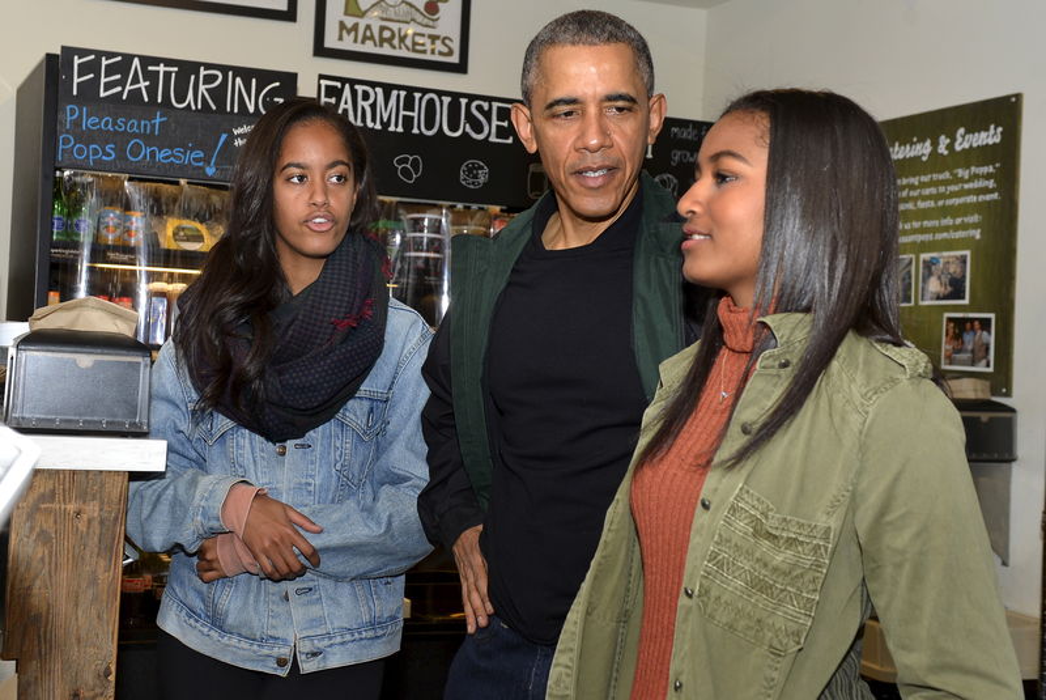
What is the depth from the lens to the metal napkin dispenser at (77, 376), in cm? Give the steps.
Edge pixels: (5, 384), (150, 384)
Real size parallel to the image plane ≈ 23.4 cm
Size in pixels = 150 − 5 = 145 px
Focal length ≈ 1110 px
Depth = focal length × real size ÷ size in pixels = 1110 × 23.4 ÷ 145 = 179.1 cm
